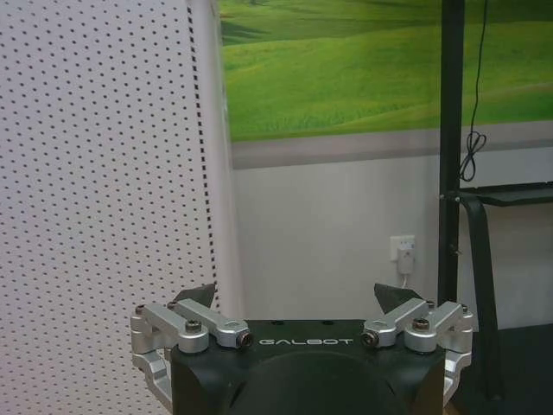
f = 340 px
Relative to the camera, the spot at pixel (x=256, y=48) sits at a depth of 39.5 in.
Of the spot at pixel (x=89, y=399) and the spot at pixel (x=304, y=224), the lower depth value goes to the spot at pixel (x=89, y=399).
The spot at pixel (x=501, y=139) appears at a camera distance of 42.8 in.
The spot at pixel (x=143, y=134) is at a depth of 20.8 in.
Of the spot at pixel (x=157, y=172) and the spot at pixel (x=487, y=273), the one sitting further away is the spot at pixel (x=487, y=273).
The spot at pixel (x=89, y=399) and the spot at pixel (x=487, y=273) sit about 36.0 in from each other.
